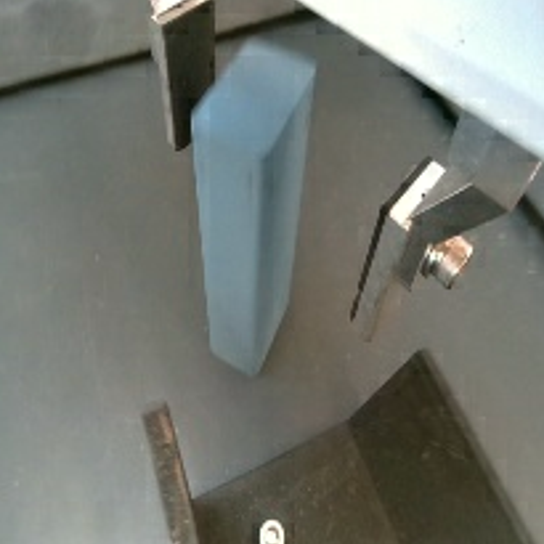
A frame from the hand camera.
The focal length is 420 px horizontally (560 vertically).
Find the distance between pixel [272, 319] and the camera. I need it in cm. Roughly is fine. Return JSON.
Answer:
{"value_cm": 19}
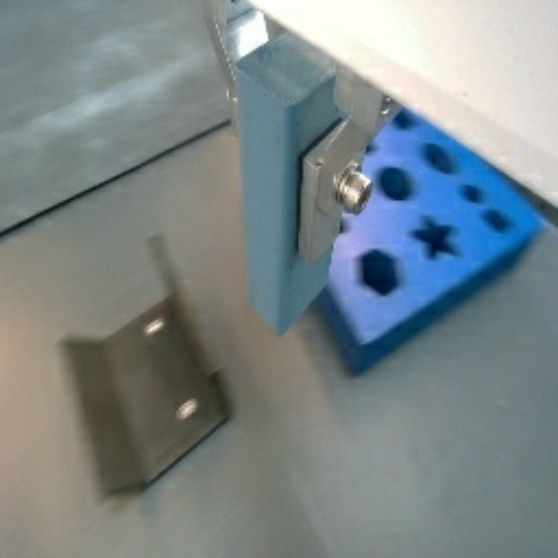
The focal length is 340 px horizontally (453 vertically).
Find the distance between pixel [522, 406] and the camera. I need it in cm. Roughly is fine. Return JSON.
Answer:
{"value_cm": 31}
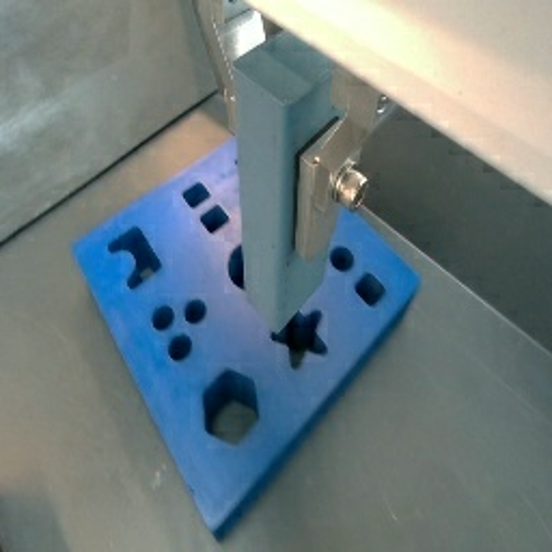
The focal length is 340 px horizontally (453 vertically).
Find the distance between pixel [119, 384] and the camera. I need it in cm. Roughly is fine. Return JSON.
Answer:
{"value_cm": 30}
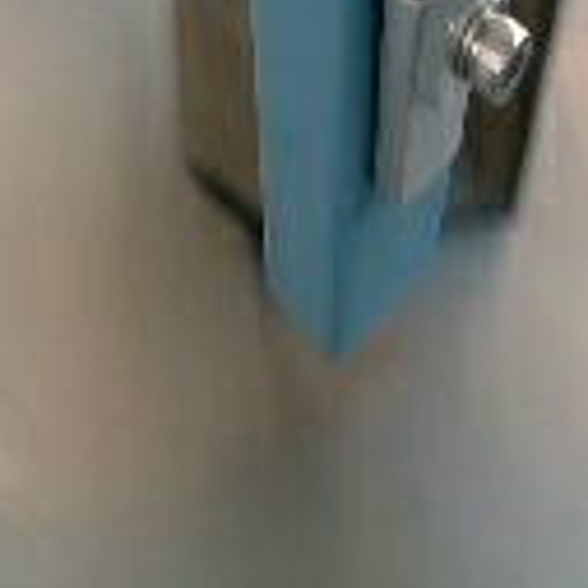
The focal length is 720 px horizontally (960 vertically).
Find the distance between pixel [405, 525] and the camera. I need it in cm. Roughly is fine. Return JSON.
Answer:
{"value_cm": 19}
